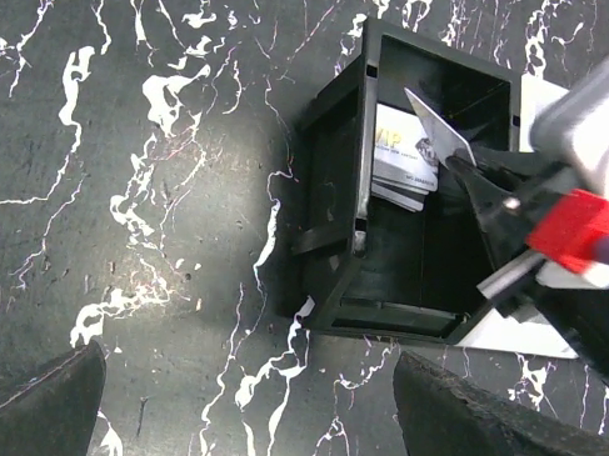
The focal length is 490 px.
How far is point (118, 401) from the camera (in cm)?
28.9
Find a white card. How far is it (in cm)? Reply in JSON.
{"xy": [404, 161], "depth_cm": 35.6}
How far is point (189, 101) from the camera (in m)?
0.32
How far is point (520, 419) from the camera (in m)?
0.09
